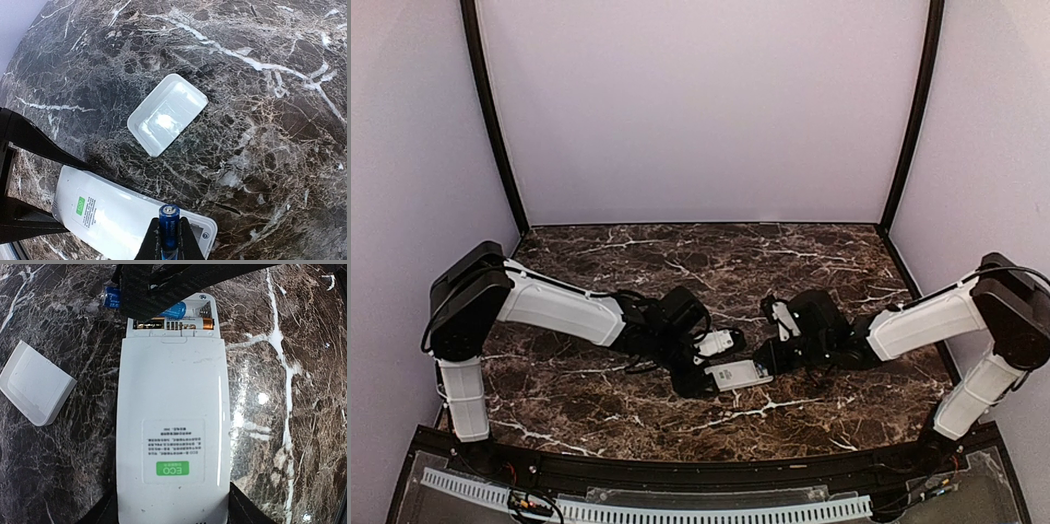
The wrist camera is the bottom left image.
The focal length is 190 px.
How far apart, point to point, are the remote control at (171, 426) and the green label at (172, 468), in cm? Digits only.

1.9

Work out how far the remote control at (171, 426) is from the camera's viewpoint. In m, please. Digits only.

0.084

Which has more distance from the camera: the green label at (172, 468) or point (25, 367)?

point (25, 367)

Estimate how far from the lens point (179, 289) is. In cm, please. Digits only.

6.9

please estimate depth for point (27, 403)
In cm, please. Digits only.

9.7

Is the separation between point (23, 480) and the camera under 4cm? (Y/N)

N

